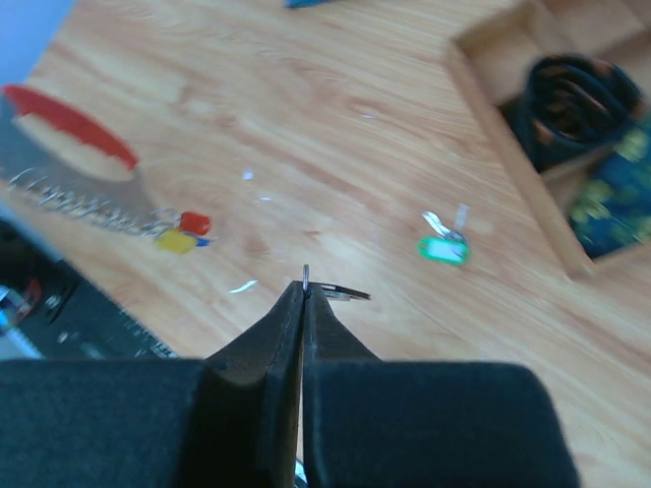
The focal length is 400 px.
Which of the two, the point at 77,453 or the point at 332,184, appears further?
the point at 332,184

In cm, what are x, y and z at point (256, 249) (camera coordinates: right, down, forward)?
(-7.6, 1.0, 46.1)

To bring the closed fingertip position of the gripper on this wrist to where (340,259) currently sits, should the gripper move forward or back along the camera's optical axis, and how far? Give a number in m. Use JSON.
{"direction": "forward", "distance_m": 0.279}

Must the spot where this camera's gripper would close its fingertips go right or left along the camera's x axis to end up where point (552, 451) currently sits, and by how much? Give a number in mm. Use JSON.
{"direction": "right", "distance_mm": 24}

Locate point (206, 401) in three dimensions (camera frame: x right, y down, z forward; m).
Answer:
(-0.010, 0.014, 0.035)

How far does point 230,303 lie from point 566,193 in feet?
1.199

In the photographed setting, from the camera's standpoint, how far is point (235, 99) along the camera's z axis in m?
0.517

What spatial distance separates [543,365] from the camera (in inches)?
13.77

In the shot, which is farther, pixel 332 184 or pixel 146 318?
pixel 146 318

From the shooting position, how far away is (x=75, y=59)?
633 mm

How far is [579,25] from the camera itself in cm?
39.8

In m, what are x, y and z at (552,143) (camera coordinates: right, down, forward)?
(0.192, -0.081, 0.327)

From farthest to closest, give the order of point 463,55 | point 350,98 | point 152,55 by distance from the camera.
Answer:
point 152,55, point 350,98, point 463,55

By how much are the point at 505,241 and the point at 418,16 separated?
284 millimetres

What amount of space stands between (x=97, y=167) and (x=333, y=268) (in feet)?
1.275

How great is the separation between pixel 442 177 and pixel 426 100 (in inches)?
3.67

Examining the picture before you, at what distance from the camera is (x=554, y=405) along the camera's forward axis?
0.341m

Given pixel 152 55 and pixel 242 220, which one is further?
pixel 152 55

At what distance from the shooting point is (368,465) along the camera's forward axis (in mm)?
29

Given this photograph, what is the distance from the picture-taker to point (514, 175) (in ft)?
1.241

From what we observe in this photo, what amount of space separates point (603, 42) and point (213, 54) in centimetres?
46.2

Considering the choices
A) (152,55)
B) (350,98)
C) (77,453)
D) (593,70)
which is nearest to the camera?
(77,453)

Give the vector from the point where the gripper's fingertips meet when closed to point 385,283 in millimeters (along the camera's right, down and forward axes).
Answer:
(71, 23, 259)

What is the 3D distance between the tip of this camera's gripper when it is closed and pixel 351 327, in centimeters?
27.1

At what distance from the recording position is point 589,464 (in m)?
0.325

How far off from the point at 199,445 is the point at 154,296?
500 millimetres

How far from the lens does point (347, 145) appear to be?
1.489ft
